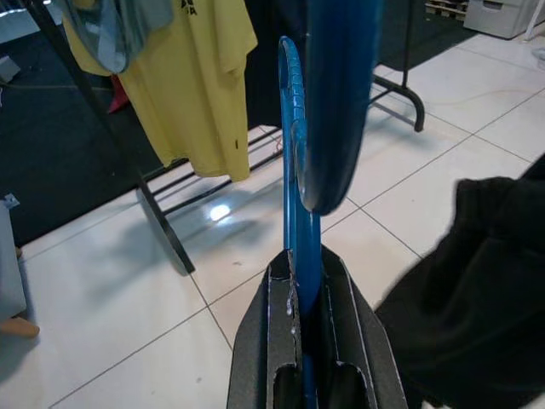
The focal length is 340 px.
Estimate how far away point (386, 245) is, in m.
0.907
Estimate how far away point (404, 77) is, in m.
1.140
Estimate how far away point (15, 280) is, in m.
0.815
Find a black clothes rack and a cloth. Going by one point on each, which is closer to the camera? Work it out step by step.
Black clothes rack: at (48, 30), depth ≈ 68.2 cm
Cloth: at (184, 81), depth ≈ 75.8 cm
Depths: 68.2 < 75.8
Answer: black clothes rack
